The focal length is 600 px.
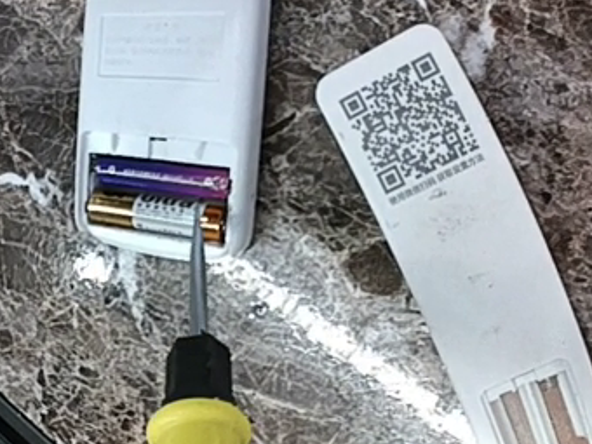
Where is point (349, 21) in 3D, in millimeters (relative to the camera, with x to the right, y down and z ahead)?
(16, -55, 158)

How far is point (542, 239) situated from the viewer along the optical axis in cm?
13.5

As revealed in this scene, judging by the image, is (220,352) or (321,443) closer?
(220,352)

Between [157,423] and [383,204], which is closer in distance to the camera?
[157,423]

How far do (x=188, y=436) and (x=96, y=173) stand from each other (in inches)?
3.80

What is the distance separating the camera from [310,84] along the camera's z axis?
163mm

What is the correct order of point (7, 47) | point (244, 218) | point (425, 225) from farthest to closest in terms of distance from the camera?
point (7, 47), point (244, 218), point (425, 225)

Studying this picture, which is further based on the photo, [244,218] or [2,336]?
[2,336]

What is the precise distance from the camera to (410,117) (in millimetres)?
138

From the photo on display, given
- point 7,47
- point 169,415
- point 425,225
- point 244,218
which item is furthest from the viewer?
point 7,47

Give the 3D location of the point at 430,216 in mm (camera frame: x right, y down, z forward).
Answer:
(32, -1, 140)

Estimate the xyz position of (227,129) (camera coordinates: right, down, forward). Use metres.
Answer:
(-0.018, -0.024, 0.154)

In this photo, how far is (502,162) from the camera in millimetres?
134

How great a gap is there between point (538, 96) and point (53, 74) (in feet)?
0.494

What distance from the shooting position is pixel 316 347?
17.4 cm

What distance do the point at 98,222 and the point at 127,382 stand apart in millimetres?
60

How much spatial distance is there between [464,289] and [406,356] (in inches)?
1.43

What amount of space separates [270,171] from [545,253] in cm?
7.9

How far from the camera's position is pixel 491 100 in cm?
15.2

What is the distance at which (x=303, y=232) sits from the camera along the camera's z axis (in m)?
0.170

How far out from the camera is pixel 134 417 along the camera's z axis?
0.194 meters

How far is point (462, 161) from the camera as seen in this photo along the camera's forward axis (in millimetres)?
136

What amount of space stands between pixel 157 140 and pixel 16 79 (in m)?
0.070
